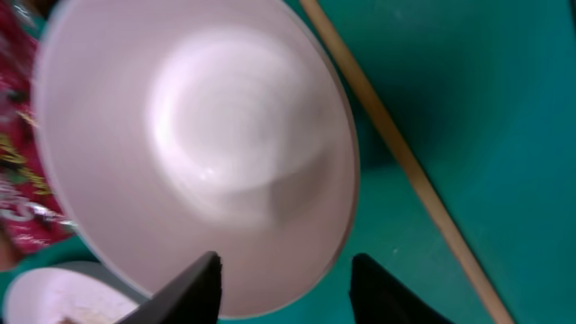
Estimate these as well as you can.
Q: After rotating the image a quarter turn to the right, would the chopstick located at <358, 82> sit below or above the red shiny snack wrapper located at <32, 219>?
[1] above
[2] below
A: [2]
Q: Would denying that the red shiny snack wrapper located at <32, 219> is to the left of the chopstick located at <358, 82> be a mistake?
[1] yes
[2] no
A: [1]
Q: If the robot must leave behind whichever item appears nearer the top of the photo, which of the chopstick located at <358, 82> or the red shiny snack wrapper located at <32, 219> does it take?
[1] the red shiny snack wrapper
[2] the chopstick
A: [1]
